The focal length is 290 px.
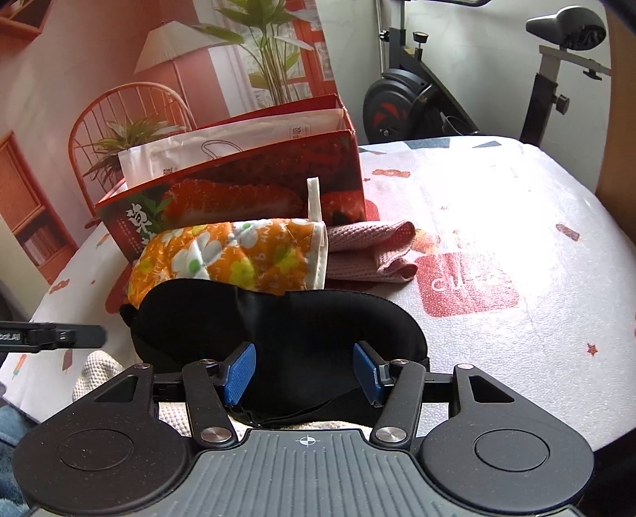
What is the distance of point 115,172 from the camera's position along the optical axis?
0.768 m

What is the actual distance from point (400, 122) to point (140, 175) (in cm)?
105.3

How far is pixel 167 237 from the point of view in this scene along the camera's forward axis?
270mm

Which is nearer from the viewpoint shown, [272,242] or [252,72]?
[272,242]

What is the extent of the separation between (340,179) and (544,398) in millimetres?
262

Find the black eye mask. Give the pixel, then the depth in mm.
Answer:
(278, 330), 192 mm

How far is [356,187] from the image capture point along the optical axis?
0.902ft

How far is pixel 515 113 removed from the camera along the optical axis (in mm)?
768

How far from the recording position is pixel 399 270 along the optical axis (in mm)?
266

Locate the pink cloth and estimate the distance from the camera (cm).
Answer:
[374,255], 27.2 cm

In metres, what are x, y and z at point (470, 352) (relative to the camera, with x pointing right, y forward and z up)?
(0.132, 0.203, -0.060)

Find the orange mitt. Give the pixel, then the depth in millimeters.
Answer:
(231, 259), 221 millimeters

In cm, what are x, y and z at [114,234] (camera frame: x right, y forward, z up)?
(-24.4, 32.4, 5.4)

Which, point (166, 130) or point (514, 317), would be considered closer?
point (514, 317)

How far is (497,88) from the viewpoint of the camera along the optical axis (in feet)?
2.598

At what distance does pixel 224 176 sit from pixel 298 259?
0.128 m

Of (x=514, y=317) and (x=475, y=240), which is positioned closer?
(x=514, y=317)

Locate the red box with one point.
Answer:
(247, 179)

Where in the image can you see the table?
[517,247]

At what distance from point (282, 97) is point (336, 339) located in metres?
0.944

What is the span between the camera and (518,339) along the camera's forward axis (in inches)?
7.63

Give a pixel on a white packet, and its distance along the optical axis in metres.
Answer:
(223, 147), 0.341 metres

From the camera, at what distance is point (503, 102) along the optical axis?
805 mm
